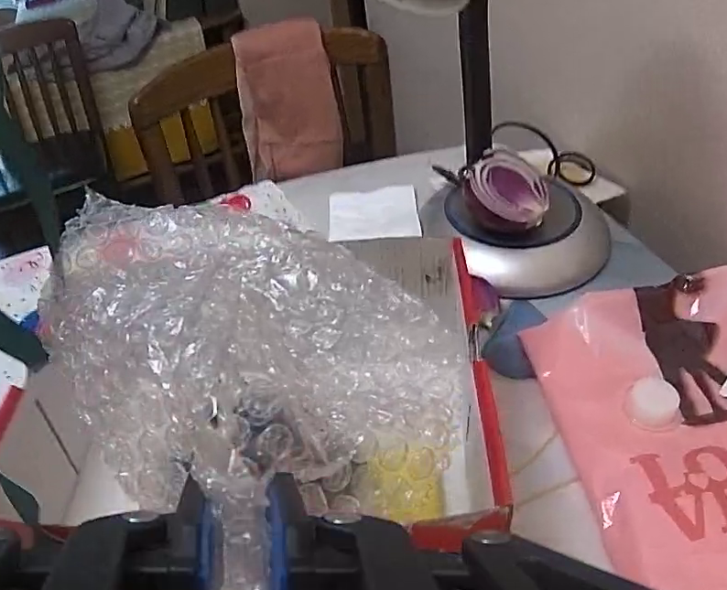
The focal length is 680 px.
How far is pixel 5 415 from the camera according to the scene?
351 millimetres

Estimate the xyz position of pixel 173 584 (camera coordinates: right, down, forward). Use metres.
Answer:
(-0.025, 0.040, 0.084)

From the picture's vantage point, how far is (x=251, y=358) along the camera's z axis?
14.7 centimetres

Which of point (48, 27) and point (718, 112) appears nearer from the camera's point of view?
point (718, 112)

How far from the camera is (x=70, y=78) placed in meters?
1.72

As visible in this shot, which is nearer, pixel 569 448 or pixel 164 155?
pixel 569 448

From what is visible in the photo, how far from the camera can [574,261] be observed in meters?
0.55

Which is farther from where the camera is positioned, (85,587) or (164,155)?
(164,155)

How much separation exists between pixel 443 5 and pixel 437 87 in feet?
2.15

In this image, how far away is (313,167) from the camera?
3.812ft

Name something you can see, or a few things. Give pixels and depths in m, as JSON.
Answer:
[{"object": "open red-edged cardboard box", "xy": [488, 436], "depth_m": 0.315}]

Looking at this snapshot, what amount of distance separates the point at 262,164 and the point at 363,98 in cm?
21.9

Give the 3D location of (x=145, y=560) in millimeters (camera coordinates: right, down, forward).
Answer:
(-30, 37, 87)

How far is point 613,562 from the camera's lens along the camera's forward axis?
0.36 m

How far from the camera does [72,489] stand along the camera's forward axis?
42.4 centimetres

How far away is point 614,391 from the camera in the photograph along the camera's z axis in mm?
446

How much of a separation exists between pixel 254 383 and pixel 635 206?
619mm

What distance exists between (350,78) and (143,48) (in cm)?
92.9
